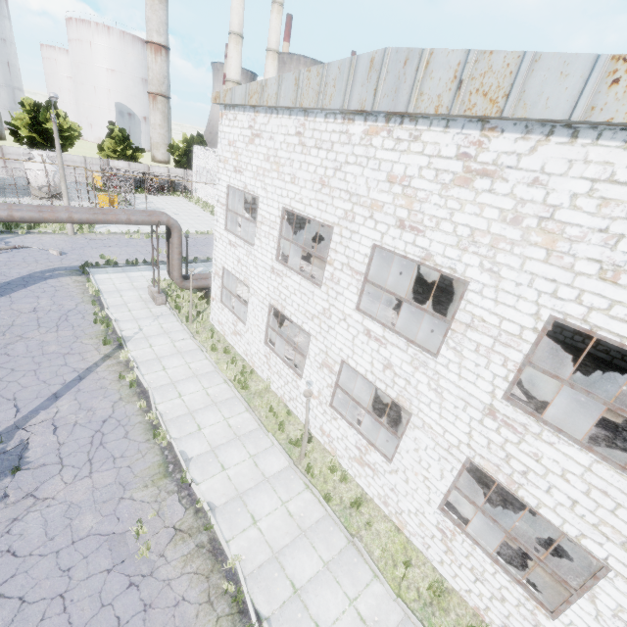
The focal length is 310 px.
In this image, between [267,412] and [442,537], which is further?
[267,412]

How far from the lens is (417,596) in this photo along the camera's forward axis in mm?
8289

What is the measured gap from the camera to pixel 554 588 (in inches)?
343

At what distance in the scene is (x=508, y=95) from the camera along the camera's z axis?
223 inches

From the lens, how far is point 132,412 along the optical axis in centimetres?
1180

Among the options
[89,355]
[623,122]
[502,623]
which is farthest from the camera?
[89,355]

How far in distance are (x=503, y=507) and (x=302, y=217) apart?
16.7 m

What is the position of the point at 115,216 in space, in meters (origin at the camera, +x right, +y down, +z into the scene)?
(-9.97, -4.90, 15.76)

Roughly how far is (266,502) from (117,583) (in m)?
4.00

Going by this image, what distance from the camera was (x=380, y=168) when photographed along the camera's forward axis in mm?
8258

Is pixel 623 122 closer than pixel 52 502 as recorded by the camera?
Yes

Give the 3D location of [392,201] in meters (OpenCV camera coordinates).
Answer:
(2.05, -2.92, 8.16)

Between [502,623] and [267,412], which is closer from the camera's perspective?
[502,623]

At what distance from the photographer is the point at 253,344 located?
49.5 ft

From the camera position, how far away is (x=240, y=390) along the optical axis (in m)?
13.9

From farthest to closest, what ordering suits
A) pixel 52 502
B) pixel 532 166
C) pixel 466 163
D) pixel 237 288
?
pixel 237 288 → pixel 52 502 → pixel 466 163 → pixel 532 166

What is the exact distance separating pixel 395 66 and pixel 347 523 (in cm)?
1240

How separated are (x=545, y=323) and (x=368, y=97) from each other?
6.65 meters

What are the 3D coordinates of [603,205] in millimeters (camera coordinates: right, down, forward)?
(4807, -1791, 5188)

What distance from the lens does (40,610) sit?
22.2 ft

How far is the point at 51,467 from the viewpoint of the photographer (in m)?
9.47

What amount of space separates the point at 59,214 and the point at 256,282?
379 inches

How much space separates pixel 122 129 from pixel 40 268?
41.5m
